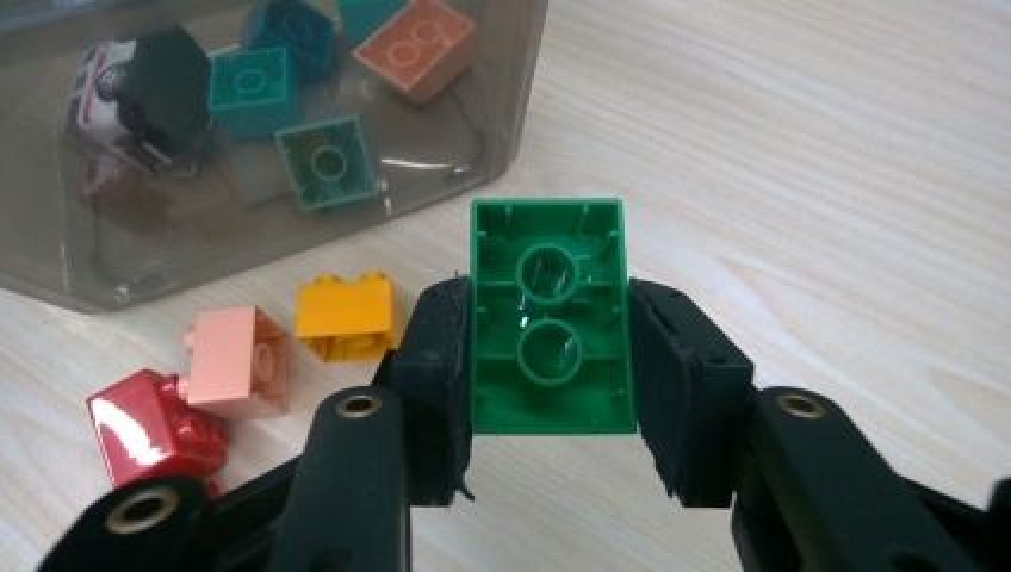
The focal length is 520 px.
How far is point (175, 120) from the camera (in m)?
0.130
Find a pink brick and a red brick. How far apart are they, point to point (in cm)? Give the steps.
Pink brick: at (239, 358), depth ≈ 16.5 cm
Red brick: at (153, 427), depth ≈ 15.6 cm
Offset across the image ≈ 2.9 cm
Depth offset = 16.5 - 15.6 = 0.9 cm
Distance = √(offset across the image² + depth offset²) = √(2.9² + 0.9²) = 3.0 cm
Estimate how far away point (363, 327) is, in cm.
16.9
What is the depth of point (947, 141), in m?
0.241
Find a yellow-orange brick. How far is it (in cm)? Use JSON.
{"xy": [349, 315], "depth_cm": 17.1}
